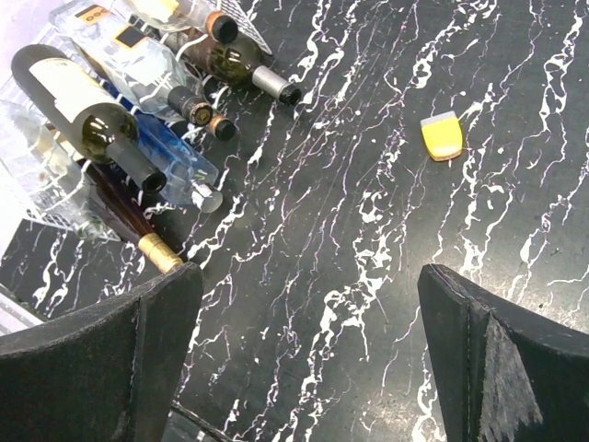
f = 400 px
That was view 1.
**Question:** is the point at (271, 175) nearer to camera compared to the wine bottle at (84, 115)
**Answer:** No.

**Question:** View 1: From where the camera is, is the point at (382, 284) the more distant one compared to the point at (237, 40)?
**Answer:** No.

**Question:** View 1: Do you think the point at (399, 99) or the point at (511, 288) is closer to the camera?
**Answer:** point at (511, 288)

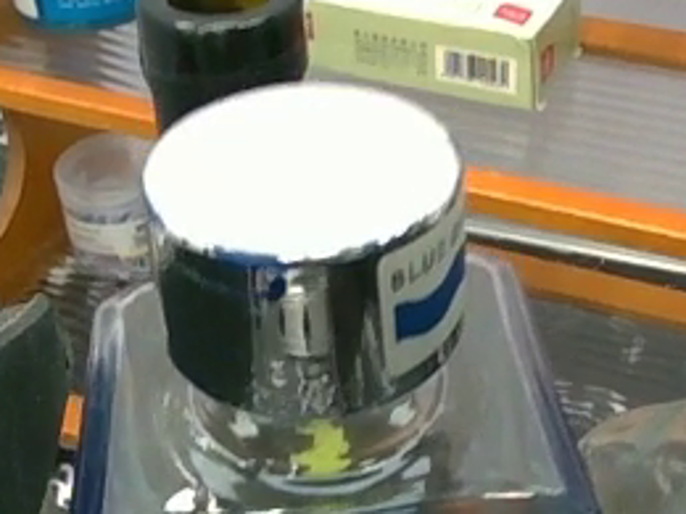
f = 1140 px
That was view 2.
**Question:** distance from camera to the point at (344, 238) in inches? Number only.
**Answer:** 4.3

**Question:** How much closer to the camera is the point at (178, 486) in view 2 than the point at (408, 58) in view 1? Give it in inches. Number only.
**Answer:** 15.8

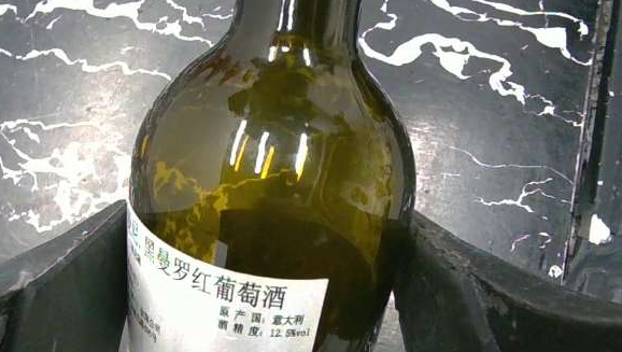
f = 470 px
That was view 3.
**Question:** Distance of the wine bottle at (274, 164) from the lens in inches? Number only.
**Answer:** 3.6

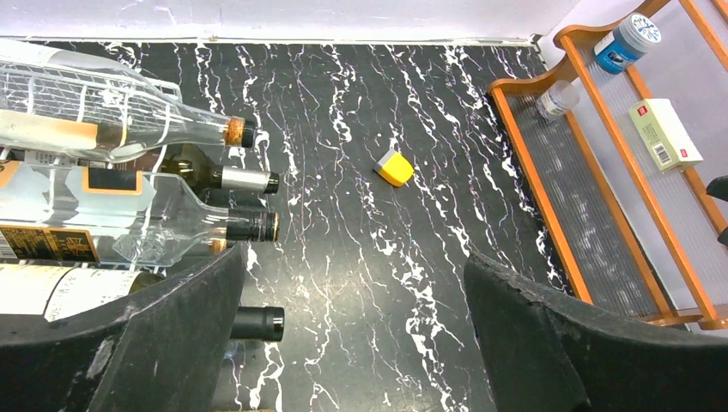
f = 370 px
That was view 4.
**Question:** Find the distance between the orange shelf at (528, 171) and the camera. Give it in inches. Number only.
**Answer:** 26.1

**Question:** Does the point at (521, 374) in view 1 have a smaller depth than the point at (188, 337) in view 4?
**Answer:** Yes.

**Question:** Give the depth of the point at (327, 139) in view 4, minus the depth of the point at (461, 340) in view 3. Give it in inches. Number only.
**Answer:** 19.0

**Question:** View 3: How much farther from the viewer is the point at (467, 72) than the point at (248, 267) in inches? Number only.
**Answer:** 7.2

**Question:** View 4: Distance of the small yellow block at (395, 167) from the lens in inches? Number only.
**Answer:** 22.7

